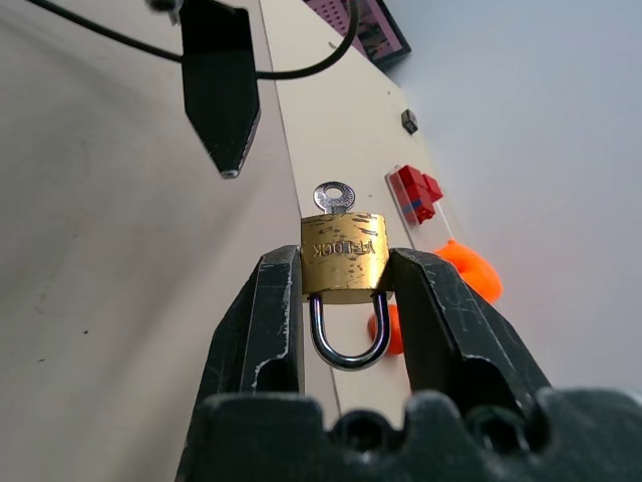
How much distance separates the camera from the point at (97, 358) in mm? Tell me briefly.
Estimated at 177 millimetres.
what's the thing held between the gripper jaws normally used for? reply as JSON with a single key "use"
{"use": "locking things shut, like doors, lockers or gates"}
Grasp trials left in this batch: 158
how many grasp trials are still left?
158 trials
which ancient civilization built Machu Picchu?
Machu Picchu was built by the Inca.
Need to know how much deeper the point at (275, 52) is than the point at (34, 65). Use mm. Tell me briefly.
253 millimetres.
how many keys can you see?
just one
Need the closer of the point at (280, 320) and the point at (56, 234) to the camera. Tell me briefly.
The point at (280, 320), I think.
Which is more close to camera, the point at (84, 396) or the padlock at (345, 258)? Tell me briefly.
It looks like the padlock at (345, 258) is nearer.
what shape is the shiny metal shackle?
It's a U shape with a rounded end.
